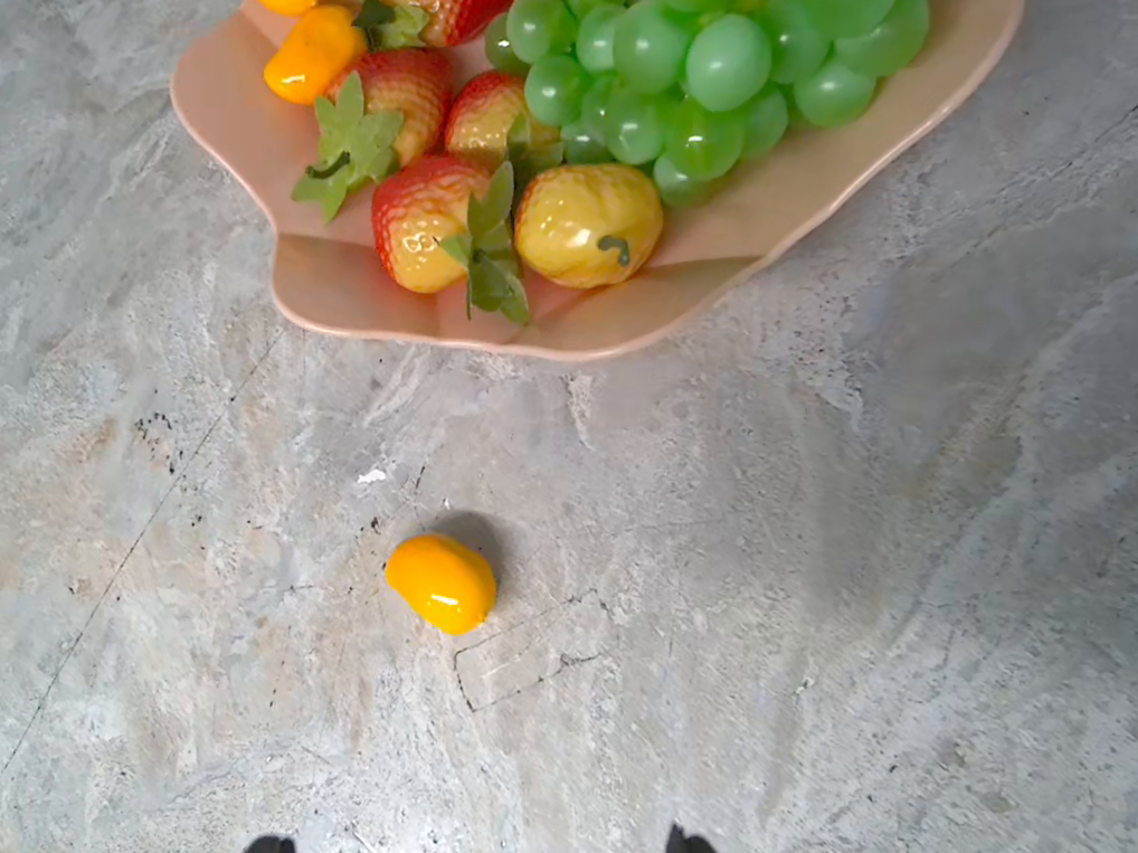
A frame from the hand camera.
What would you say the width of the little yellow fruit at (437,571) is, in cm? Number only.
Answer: 3.4
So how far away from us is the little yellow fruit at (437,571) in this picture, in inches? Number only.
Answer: 9.3
